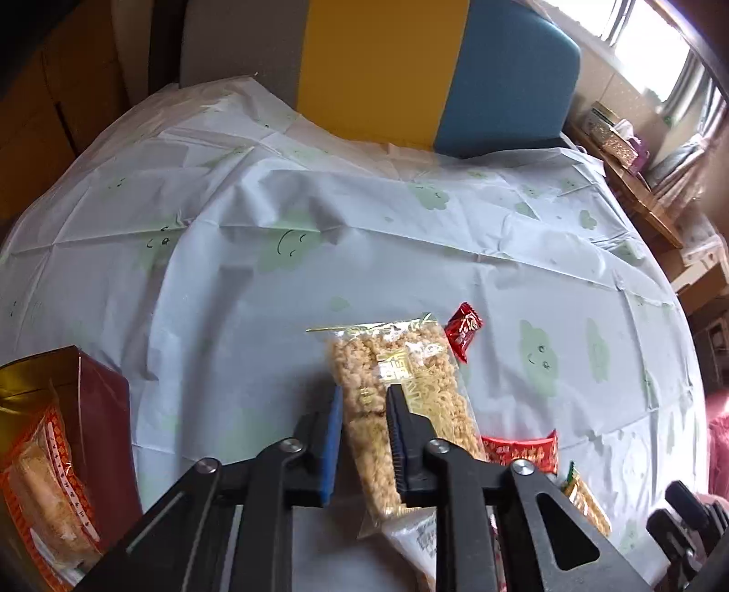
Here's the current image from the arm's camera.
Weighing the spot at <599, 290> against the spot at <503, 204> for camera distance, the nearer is the spot at <599, 290>.
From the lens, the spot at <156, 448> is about 0.122 m away.
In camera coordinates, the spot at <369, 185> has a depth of 0.238 m.
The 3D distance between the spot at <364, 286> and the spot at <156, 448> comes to 0.174 m.
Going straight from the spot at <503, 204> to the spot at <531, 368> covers 0.387 m.
